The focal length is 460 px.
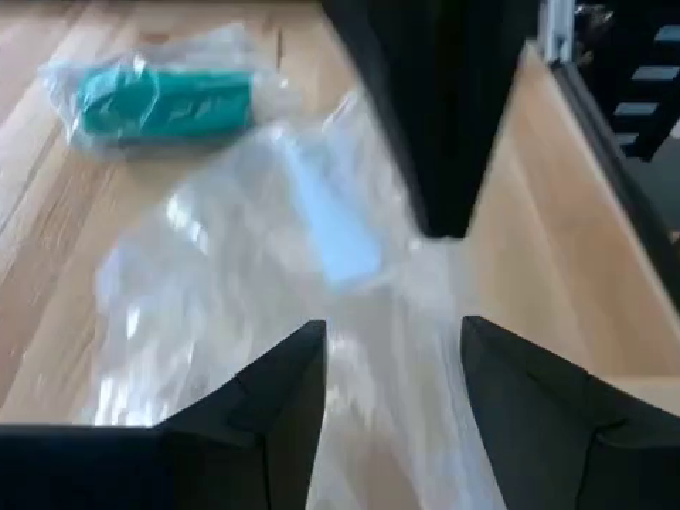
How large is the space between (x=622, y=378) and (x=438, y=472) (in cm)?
9.9

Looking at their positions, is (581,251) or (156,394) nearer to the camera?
(156,394)

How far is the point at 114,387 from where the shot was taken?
0.204 metres

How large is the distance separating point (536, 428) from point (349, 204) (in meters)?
0.214

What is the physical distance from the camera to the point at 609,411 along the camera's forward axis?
0.062m

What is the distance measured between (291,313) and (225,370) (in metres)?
0.041

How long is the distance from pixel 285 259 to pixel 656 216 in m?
0.217

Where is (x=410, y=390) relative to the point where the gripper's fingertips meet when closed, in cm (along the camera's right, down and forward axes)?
(2.0, 4.0, 9.5)

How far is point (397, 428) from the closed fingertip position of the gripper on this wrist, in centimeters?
10.1

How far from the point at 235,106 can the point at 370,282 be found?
0.470ft

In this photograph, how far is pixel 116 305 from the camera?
230 millimetres

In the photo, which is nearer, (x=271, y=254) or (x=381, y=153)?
(x=271, y=254)

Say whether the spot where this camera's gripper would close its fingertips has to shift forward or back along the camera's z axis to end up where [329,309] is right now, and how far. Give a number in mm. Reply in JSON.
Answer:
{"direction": "forward", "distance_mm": 120}

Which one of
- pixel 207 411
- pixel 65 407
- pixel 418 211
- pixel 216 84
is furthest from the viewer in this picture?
pixel 216 84

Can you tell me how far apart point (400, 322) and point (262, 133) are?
6.63 inches

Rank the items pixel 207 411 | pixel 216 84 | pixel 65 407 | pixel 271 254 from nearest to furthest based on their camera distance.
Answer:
pixel 207 411
pixel 65 407
pixel 271 254
pixel 216 84

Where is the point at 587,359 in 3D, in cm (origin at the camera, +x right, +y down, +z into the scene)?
(11.7, 4.9, 21.3)

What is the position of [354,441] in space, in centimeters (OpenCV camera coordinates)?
(0.6, 7.8, 19.0)

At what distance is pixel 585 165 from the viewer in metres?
0.299

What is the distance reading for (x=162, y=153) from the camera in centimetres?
29.9

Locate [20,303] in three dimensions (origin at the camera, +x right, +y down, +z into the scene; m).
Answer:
(-0.160, 0.024, 0.230)

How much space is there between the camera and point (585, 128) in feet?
1.052

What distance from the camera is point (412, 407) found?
0.199 m

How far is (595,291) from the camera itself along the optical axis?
238 mm

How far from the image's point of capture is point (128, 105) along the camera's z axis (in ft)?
0.881

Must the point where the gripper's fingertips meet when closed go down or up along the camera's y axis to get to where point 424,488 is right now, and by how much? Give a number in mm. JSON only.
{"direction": "down", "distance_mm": 72}
